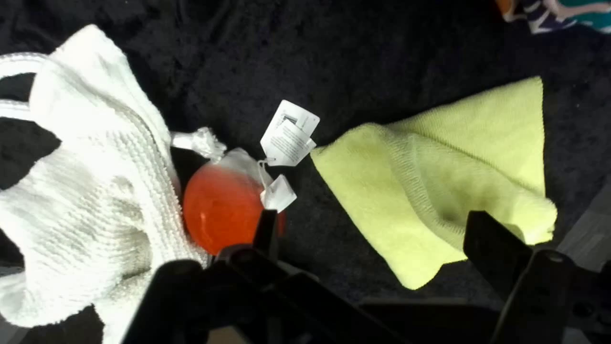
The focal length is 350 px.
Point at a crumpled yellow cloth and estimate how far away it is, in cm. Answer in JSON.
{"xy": [419, 181], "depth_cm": 22.1}
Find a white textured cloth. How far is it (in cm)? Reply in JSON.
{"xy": [95, 205], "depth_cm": 25.1}
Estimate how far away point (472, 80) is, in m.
0.25
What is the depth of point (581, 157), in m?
0.28
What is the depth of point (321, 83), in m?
0.25
